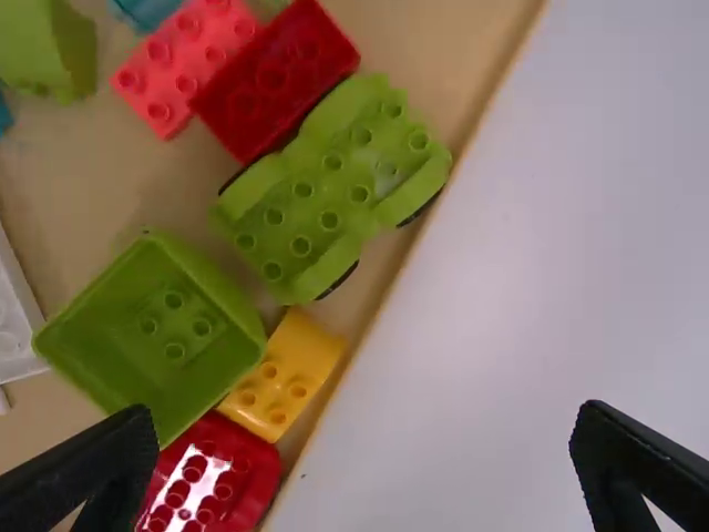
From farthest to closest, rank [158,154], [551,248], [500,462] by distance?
[500,462], [551,248], [158,154]

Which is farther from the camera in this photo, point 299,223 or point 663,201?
point 663,201

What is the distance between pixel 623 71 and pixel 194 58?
7.45 inches

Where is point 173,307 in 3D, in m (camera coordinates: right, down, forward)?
(-0.081, 0.016, 0.183)

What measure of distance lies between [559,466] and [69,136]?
0.293m

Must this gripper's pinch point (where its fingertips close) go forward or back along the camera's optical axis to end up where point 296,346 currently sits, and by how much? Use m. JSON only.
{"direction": "forward", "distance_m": 0.098}

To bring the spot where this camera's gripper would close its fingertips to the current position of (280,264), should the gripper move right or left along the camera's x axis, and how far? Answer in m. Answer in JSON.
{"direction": "left", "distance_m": 0.035}

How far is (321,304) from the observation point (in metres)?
0.208

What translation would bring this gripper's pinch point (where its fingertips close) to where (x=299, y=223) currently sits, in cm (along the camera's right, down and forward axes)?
(-2.7, -5.4, 8.2)

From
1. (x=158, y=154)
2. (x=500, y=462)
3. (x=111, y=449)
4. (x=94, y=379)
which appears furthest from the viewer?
(x=500, y=462)

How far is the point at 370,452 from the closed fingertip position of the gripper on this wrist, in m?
0.147

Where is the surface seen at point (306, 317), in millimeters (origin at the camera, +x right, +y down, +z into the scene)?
(-27, 22, 205)

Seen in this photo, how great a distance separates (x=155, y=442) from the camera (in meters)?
0.095

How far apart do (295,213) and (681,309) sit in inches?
7.97

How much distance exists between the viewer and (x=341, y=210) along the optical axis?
176 mm

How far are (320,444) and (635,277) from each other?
0.182 metres

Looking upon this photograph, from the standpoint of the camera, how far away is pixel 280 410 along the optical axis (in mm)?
195

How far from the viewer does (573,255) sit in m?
0.213

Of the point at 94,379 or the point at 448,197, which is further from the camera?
the point at 448,197

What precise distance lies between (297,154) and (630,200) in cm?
16.2

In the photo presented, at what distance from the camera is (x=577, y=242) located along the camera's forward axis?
0.695ft

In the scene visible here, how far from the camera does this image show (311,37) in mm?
164

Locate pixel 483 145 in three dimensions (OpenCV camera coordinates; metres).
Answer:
(0.056, -0.058, 0.201)

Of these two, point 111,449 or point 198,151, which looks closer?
point 111,449

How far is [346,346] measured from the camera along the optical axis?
21.0 centimetres

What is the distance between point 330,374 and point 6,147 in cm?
17.6

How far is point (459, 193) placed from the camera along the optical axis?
0.204 m
